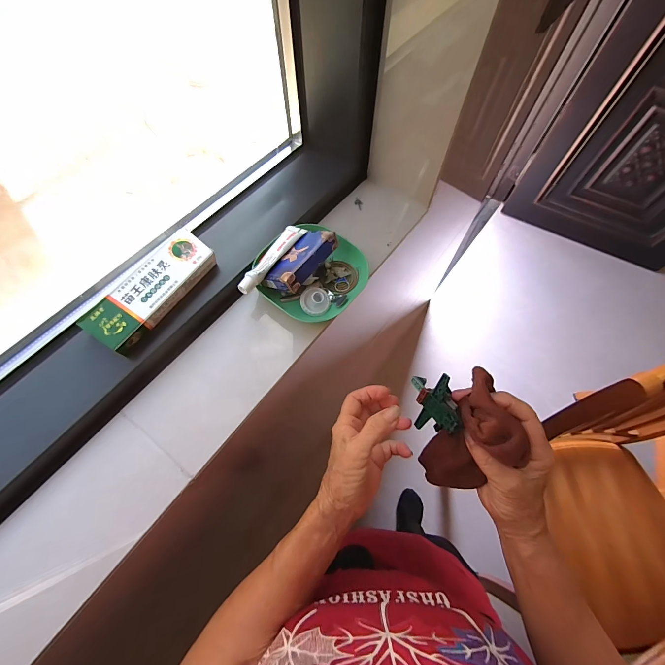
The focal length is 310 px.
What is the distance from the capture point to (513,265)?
172.2cm

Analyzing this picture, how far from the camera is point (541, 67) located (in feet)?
4.049

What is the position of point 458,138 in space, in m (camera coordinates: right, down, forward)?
(0.684, -1.054, 1.667)

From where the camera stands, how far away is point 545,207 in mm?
1529

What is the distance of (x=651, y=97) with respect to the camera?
1.075m

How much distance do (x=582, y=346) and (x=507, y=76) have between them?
1.232 meters

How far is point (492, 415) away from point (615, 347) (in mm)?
1526

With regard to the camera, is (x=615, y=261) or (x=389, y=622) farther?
(x=615, y=261)

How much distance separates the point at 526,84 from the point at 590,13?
25.1 cm

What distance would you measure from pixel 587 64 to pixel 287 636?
1.830 meters

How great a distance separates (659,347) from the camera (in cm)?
132.4

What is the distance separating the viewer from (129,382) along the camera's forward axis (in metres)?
0.320

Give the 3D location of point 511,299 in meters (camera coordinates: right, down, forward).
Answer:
(0.847, -0.158, 1.455)

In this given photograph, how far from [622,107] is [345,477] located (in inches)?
66.42

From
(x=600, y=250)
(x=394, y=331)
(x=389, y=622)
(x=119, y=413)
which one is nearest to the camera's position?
(x=389, y=622)

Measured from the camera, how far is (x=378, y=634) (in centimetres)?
24.3

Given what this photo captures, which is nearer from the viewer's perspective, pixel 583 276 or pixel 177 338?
pixel 177 338

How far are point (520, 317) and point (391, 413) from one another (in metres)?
1.403

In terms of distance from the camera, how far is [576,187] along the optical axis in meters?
1.407

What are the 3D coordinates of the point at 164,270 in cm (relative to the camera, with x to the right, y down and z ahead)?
(-17.9, -6.6, 32.5)

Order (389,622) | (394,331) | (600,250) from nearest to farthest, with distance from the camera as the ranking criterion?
(389,622) → (394,331) → (600,250)

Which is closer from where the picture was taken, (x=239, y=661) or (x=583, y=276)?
(x=239, y=661)

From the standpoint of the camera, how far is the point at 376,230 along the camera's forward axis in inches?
17.27
